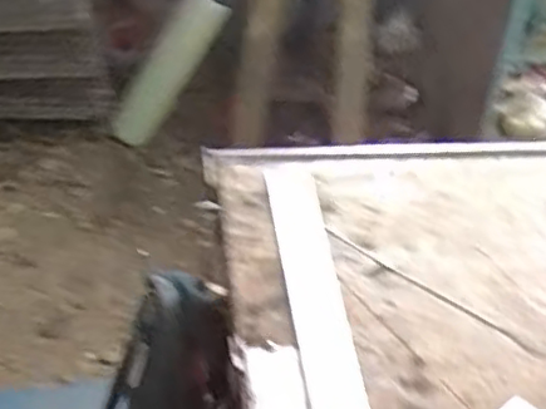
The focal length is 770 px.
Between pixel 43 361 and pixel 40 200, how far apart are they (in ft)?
2.752

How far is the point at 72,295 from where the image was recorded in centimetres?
201.3

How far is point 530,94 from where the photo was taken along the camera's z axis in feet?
8.497

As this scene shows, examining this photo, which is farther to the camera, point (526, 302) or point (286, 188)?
point (286, 188)

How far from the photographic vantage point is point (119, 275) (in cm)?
206.6

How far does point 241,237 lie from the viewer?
85.1 centimetres

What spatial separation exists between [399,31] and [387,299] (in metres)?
2.122

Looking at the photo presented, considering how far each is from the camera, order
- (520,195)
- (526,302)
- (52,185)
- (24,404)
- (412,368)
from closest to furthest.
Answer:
(412,368)
(526,302)
(520,195)
(24,404)
(52,185)

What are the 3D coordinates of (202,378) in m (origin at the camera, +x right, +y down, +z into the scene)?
(-0.098, 0.243, 1.069)

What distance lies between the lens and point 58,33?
8.440ft

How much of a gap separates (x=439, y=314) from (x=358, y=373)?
12.7cm

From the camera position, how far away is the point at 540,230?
87.6 centimetres

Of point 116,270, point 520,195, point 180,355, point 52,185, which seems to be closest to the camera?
point 520,195

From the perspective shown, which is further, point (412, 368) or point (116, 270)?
point (116, 270)

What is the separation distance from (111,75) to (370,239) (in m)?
2.052

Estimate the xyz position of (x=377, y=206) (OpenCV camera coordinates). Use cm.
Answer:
(12.3, 0.2, 90.5)

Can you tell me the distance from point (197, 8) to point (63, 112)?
627mm

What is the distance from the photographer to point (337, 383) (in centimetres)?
66.5

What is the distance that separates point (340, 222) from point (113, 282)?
49.63 inches

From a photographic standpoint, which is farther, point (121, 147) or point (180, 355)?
point (121, 147)

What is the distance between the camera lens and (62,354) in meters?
1.815

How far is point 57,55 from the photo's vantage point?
2.601m

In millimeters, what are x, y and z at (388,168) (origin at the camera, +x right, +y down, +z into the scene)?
(153, -47, 1020)
